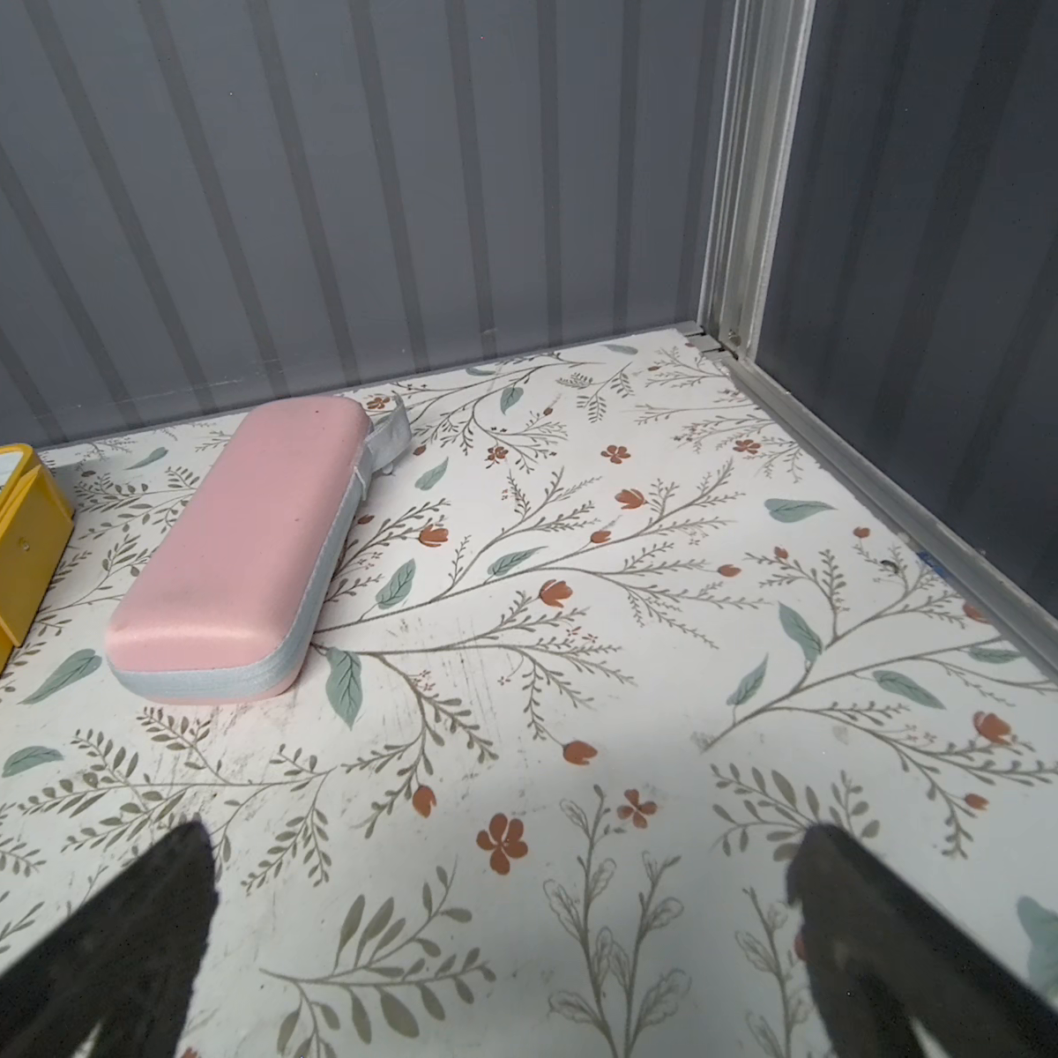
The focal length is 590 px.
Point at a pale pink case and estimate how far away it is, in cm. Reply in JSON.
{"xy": [212, 626], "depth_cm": 22.3}
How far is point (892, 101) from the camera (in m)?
0.319
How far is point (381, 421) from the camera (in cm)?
34.7
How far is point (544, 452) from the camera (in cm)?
37.0
